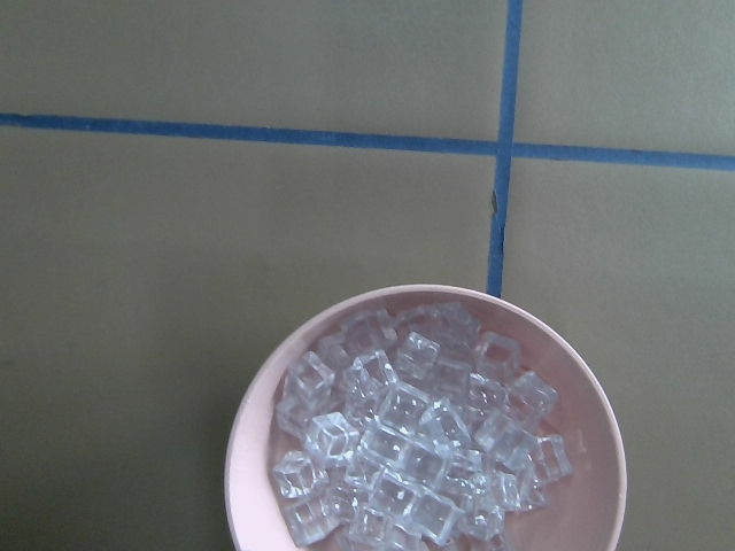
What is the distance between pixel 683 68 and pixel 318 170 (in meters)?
0.260

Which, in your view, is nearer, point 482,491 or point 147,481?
point 482,491

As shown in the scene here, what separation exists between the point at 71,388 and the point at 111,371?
0.031 m

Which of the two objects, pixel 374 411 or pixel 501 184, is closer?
pixel 374 411

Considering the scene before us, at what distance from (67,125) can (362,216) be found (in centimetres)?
21.8

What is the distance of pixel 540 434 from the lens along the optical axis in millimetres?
314

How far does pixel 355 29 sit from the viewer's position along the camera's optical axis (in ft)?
1.211

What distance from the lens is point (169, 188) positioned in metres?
0.371

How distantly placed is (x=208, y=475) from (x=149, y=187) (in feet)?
0.671

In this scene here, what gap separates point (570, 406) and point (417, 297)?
4.29 inches

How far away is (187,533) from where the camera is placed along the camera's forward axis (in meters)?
0.367

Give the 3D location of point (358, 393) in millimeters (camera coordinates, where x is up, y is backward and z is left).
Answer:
(-69, -307, 6)

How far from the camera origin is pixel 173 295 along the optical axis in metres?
0.370

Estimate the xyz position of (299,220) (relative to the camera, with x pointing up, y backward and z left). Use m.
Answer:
(0.037, -0.368, 0.048)

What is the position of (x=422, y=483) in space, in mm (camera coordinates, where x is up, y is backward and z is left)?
(-120, -303, -30)

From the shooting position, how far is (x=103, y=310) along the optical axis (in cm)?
37.1

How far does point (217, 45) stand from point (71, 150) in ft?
0.416

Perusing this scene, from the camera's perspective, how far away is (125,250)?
0.371 meters

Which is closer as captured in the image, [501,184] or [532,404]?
[532,404]

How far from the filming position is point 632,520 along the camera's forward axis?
0.358 m

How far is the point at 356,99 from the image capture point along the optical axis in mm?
368
